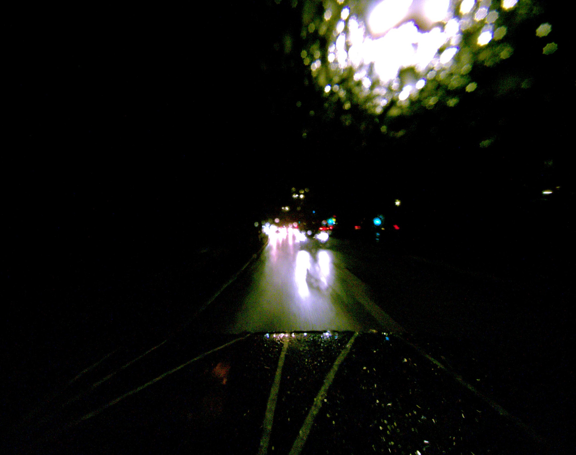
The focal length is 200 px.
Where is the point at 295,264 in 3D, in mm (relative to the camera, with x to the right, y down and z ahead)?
(276, 1476, 8737)

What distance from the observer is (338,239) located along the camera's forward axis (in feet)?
67.2

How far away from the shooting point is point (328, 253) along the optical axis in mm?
11954

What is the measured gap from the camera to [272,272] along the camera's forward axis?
24.3ft

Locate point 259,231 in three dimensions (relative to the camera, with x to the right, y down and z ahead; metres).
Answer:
(-3.46, 0.23, 23.54)

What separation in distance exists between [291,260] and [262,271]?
2286mm

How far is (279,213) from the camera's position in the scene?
6962 centimetres

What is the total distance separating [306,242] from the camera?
590 inches

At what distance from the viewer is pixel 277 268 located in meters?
8.07

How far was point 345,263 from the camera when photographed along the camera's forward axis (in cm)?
864

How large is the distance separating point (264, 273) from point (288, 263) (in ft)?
5.94

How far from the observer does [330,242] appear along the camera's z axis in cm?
1819

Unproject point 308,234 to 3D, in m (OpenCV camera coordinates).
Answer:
(1.41, 0.32, 14.91)

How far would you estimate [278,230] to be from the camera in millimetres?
45460
